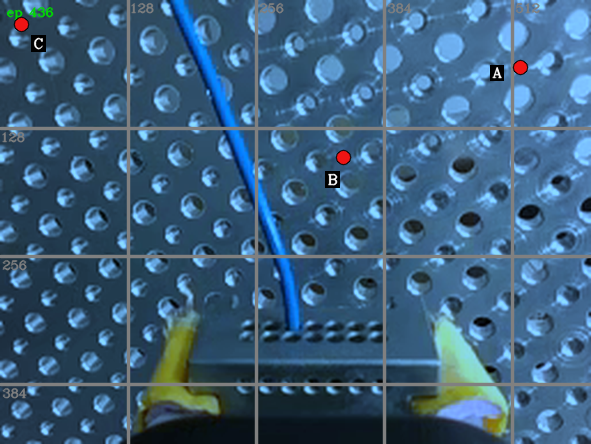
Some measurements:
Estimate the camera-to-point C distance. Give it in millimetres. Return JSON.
{"value_mm": 254}
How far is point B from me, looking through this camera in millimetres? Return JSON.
{"value_mm": 245}
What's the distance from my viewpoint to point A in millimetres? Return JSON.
{"value_mm": 226}
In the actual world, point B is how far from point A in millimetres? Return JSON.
{"value_mm": 65}
